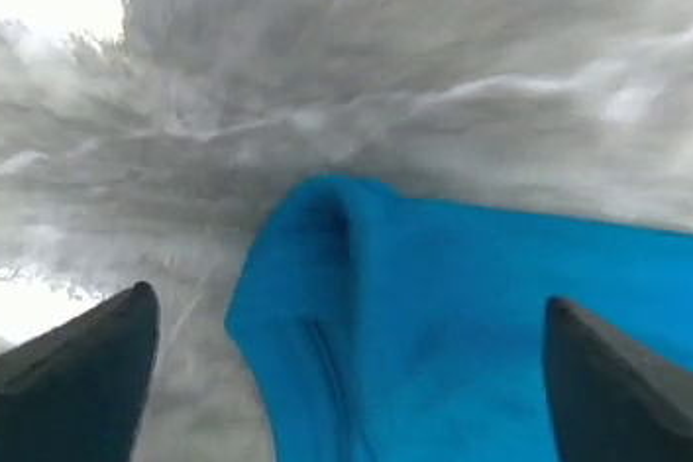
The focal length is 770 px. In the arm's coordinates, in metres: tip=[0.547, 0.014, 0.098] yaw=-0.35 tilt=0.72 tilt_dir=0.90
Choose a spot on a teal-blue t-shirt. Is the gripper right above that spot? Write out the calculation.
Teal-blue t-shirt: at (387, 311)
Spot straight below the gripper: (289, 230)
Offset right in the picture ≈ 0.028 m
Offset up in the picture ≈ -0.025 m
Picture right, in the arm's axes = (cos(yaw), sin(yaw)) = (cos(-0.35), sin(-0.35)) = (0.939, -0.343)
Picture up, in the arm's axes = (-sin(yaw), cos(yaw)) = (0.343, 0.939)
Move = offset right × picture right + offset up × picture up = 0.028 × (0.939, -0.343) + (-0.025) × (0.343, 0.939) = (0.018, -0.033) m
Goal = tip + move = (0.547, 0.014) + (0.018, -0.033) = (0.565, -0.019) m
Distance to move = √(0.018² + (-0.033)²) = 0.038 m
Lined up (within 0.02 m)? 0.038 ≥ 0.02, so no
